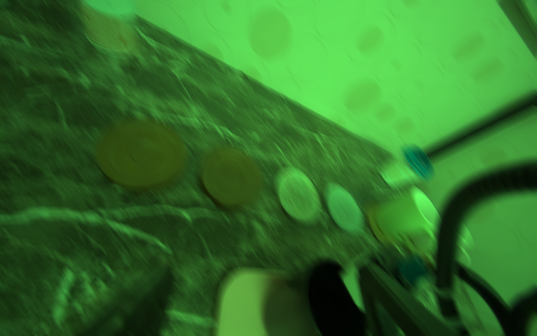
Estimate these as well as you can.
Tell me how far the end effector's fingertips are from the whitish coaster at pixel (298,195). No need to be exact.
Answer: 292 mm
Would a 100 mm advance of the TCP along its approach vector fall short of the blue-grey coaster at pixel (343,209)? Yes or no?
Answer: yes
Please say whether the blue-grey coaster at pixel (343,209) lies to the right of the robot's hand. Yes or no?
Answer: yes
